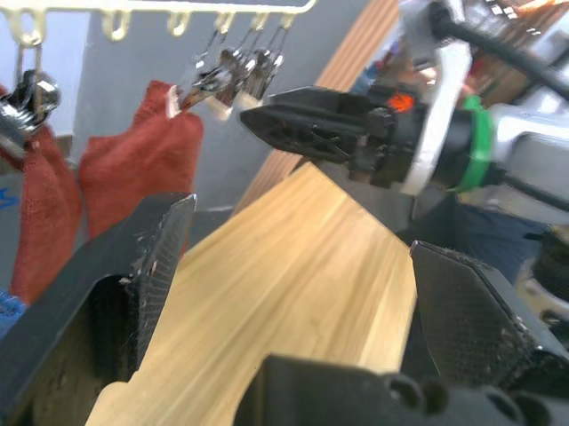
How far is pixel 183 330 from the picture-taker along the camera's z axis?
356 millimetres

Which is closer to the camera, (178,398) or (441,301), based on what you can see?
(441,301)

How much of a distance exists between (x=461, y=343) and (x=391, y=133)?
0.130m

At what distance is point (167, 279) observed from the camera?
7.7 cm

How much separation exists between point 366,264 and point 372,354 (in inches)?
5.88

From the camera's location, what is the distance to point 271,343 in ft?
1.247

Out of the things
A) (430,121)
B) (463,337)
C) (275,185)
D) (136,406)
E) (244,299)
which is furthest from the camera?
(275,185)

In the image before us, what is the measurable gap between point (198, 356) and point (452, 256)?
313 millimetres

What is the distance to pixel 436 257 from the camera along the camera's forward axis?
92 mm

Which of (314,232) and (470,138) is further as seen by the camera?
(314,232)

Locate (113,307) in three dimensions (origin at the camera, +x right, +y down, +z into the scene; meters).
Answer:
(-0.029, 0.016, 0.060)

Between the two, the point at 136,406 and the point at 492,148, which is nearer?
the point at 492,148

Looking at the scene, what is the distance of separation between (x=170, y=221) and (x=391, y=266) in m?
0.539

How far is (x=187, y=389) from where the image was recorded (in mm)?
318

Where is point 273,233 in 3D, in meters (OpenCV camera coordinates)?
(-0.009, 0.029, 0.488)

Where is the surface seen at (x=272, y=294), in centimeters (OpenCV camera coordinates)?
(-0.9, 9.8, 42.5)

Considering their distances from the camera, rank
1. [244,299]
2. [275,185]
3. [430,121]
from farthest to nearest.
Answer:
1. [275,185]
2. [244,299]
3. [430,121]

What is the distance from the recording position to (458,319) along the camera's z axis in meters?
0.078

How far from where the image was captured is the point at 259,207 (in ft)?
1.667

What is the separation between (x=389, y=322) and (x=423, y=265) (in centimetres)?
42.1

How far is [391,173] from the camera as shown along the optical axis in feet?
0.639

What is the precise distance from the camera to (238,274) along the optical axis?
0.427 meters

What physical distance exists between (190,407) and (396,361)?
26.3cm
